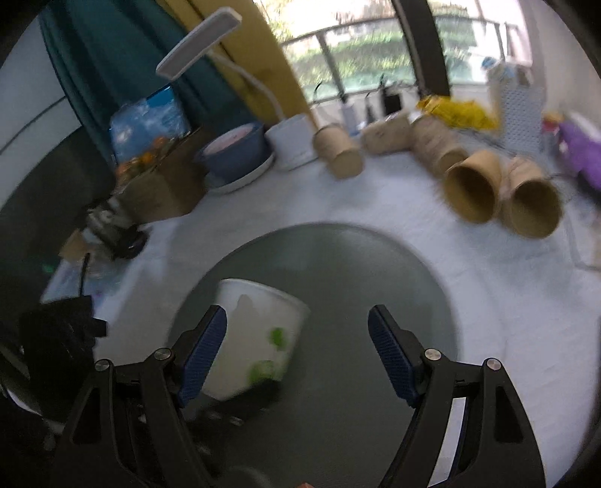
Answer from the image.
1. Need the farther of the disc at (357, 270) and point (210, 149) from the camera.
point (210, 149)
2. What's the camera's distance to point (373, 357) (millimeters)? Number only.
160
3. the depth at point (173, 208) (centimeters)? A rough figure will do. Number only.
46
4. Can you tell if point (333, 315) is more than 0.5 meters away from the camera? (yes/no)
no
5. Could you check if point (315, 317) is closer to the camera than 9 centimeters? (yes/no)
no
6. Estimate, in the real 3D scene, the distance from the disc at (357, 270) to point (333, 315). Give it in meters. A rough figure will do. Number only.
0.05
